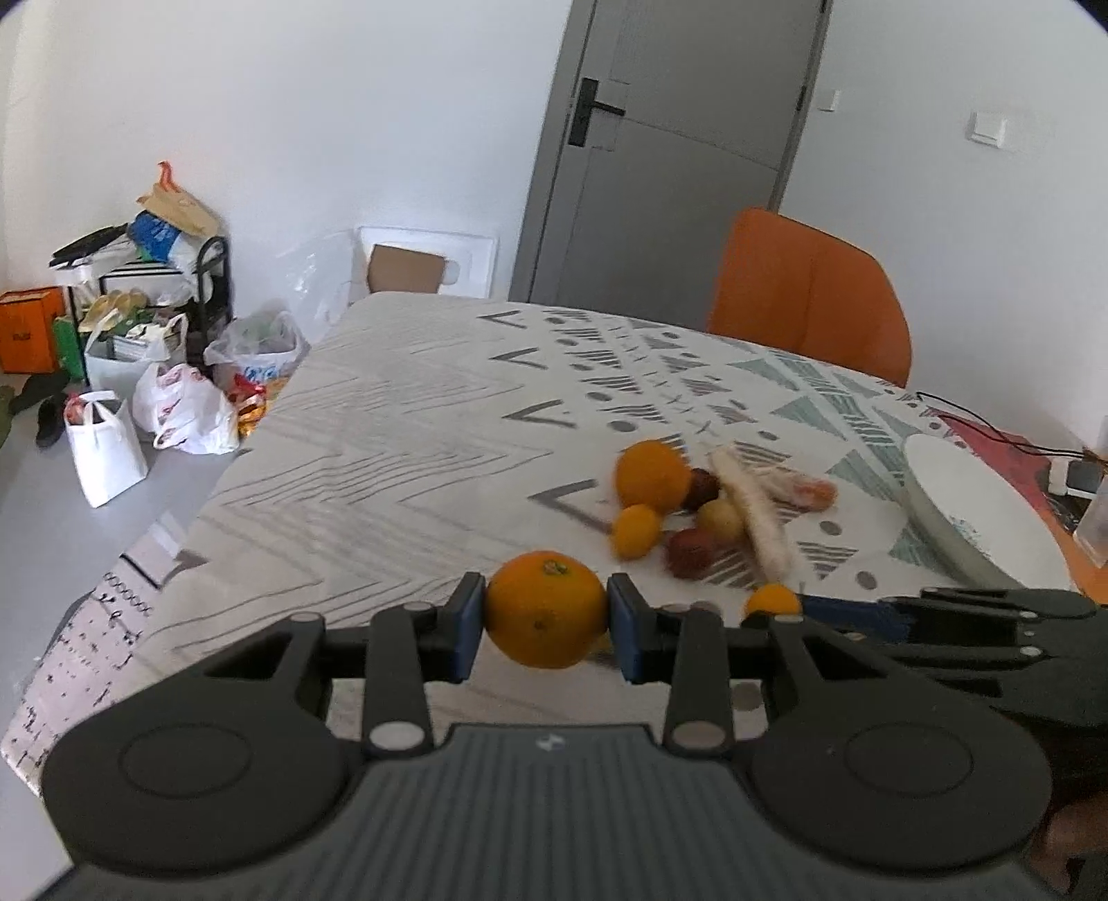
How wide does the small yellow fruit located at (x=636, y=530) measure? Roughly is fine.
Answer: 1 in
between the small yellow fruit located at (x=636, y=530) and the white plate located at (x=978, y=520) which is further from camera
Answer: the white plate
Between the white plate located at (x=978, y=520) and the small yellow fruit located at (x=636, y=530), what's the distance? Roughly is fine.
Answer: 14 in
